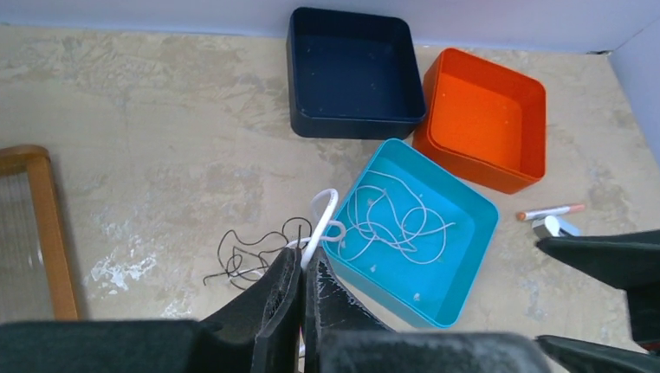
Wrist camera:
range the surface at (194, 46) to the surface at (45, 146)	24 cm
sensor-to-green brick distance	Not in view
